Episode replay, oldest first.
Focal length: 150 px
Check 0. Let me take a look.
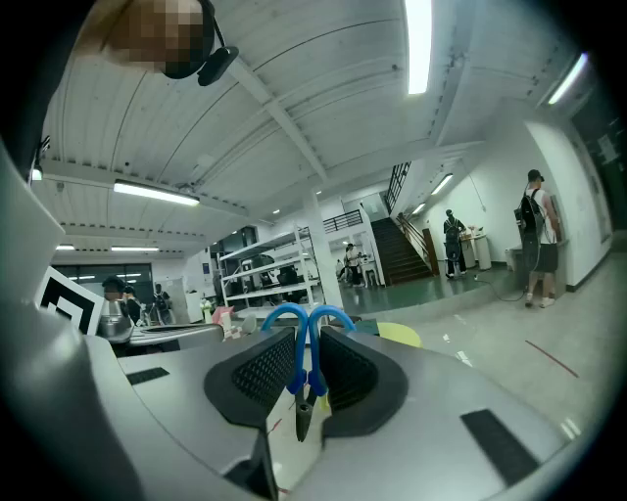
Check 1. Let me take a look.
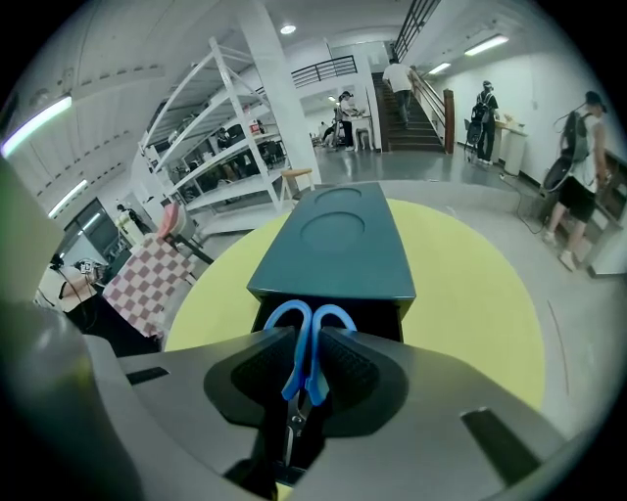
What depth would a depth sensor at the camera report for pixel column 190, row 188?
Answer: Pixel column 190, row 188 sits about 13.5 ft away.
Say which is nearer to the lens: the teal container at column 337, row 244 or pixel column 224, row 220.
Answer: I'd say the teal container at column 337, row 244.
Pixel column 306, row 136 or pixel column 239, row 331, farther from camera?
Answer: Pixel column 306, row 136 lies farther out.
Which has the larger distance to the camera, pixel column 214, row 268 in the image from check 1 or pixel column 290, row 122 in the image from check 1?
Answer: Probably pixel column 290, row 122 in the image from check 1.
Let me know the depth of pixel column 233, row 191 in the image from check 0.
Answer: The depth is 7.6 ft.
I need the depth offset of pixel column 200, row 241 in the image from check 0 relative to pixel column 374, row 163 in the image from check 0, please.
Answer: Roughly 4.6 ft farther from the camera.
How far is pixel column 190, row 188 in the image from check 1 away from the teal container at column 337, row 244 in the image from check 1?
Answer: Roughly 20.5 ft.
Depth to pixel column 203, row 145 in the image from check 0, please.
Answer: About 4.1 ft from the camera.
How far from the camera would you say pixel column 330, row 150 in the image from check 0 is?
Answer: Roughly 6.3 ft from the viewpoint.
